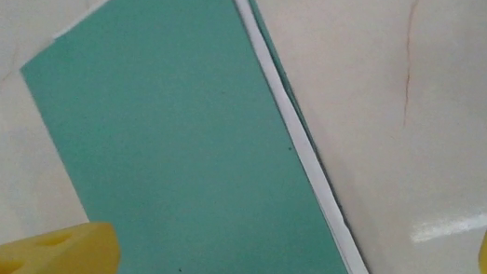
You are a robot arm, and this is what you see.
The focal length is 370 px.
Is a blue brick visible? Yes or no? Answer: No.
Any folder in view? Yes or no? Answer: Yes.
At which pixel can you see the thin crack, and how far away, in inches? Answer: <409, 40>, 7.2 inches
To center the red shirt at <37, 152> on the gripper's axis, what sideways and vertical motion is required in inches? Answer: Not in frame.
